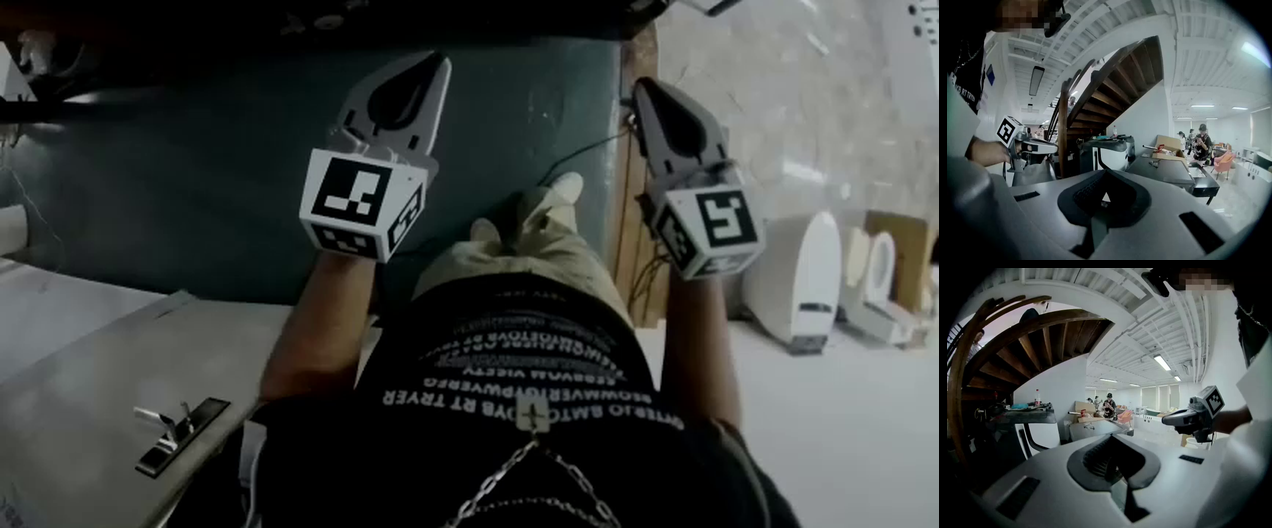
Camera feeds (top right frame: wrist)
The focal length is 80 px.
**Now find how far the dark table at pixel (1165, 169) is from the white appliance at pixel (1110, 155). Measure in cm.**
62.3 cm

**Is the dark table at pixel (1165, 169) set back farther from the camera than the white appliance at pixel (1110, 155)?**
no

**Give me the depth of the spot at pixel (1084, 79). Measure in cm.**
125.8 cm

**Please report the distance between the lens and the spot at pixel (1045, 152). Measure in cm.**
18.5 cm

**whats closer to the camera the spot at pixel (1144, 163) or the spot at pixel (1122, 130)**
the spot at pixel (1144, 163)

